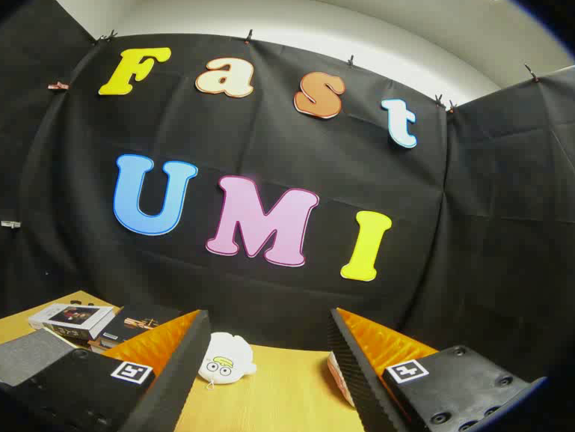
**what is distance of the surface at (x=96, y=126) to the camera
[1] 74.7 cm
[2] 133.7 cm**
1

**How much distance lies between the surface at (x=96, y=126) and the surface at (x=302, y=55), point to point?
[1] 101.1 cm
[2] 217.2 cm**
1

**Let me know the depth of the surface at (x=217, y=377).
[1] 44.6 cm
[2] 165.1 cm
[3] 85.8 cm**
1

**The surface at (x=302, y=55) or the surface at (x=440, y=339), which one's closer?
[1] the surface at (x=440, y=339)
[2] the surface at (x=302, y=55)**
1

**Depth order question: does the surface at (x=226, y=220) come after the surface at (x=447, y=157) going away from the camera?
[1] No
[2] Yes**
1

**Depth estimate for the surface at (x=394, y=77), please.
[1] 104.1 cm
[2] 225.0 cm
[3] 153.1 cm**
1

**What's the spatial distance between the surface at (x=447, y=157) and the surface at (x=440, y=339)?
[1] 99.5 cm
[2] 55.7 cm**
1

